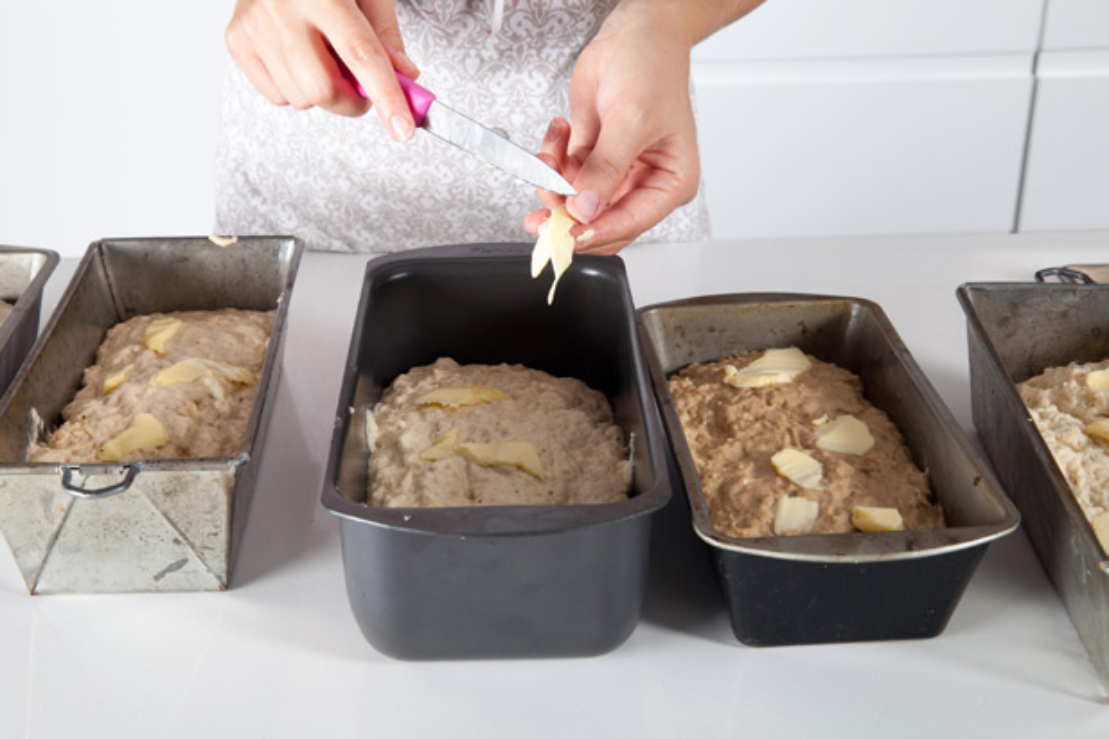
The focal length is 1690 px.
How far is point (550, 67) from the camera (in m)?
1.148
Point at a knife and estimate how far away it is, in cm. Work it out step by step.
Location: (479, 139)
Endpoints: (358, 85), (574, 195)
Size in the image = √((574 − 358)² + (195 − 85)²) = 242 px
Actual size ≈ 12.0 cm
Depth = focal length × actual size ÷ size in the image = 1690 × 12.0 ÷ 242 = 83.8 cm
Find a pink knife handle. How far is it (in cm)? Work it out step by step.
Location: (410, 96)
Endpoints: (354, 83), (430, 105)
Size in the image = √((430 − 354)² + (105 − 83)²) = 79 px
Actual size ≈ 4.0 cm
Depth = focal length × actual size ÷ size in the image = 1690 × 4.0 ÷ 79 = 85.6 cm
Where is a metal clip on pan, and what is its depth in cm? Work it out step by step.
Location: (99, 489)
Endpoints: (62, 486), (133, 480)
Size in the image = √((133 − 62)² + (486 − 480)²) = 71 px
Actual size ≈ 3.4 cm
Depth = focal length × actual size ÷ size in the image = 1690 × 3.4 ÷ 71 = 80.9 cm
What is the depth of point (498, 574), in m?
0.780
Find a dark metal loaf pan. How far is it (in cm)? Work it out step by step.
Location: (502, 543)
Endpoints: (491, 245), (498, 655)
Size in the image = √((498 − 491)² + (655 − 245)²) = 410 px
Actual size ≈ 19.5 cm
Depth = focal length × actual size ÷ size in the image = 1690 × 19.5 ÷ 410 = 80.4 cm
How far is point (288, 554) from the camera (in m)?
0.894
